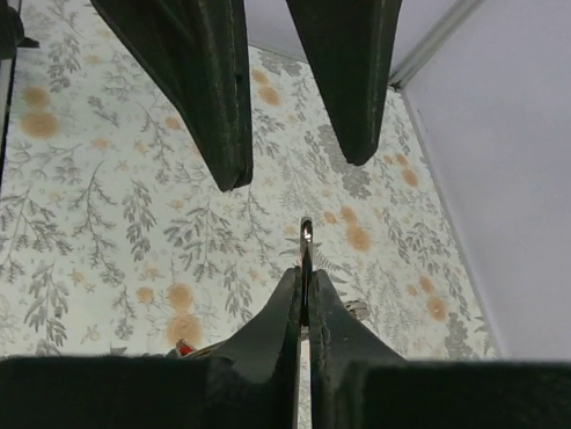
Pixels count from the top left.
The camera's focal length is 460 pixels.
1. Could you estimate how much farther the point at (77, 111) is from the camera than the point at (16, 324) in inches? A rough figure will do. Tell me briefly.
Around 6 in, I think.
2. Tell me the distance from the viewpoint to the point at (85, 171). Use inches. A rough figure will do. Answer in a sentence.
The depth is 21 in.
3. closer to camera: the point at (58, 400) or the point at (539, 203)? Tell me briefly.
Going with the point at (58, 400).
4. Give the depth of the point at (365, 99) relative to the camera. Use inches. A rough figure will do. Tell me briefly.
Looks like 5 in.
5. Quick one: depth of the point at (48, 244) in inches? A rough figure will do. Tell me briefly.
19 in, roughly.
